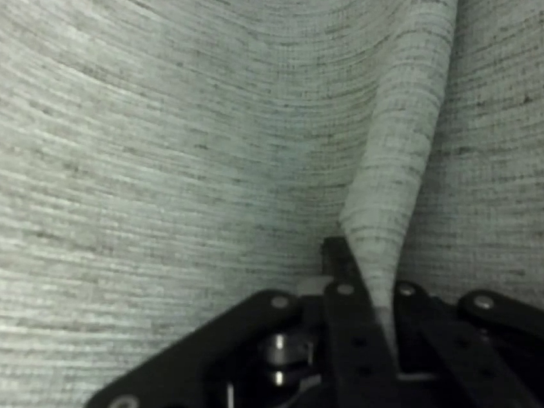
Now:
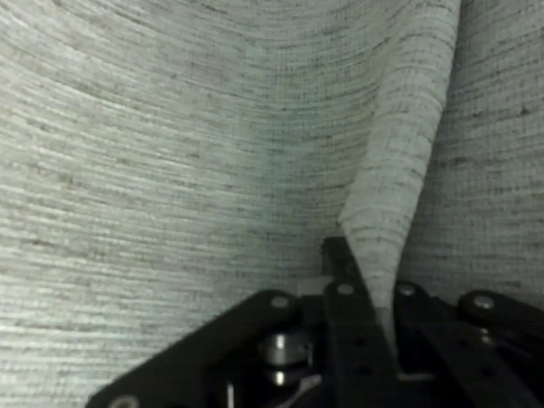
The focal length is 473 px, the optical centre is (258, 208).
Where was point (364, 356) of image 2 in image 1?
on the gripper
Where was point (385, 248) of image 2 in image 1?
moved
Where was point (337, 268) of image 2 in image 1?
on the gripper
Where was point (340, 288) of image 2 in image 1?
on the gripper
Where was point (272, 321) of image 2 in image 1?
on the gripper
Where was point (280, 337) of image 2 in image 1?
on the gripper
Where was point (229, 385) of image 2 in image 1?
on the gripper
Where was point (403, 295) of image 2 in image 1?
on the gripper
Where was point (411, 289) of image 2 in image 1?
on the gripper
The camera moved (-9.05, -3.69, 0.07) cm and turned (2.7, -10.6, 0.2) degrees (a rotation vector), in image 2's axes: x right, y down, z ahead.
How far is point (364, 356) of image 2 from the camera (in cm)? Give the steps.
Match in image 1: it moves with the camera, so can't triangulate
Depth by eye ≈ 9.3 cm
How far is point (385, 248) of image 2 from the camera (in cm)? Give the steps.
Match in image 1: it moved, so can't triangulate
Depth by eye ≈ 13.3 cm
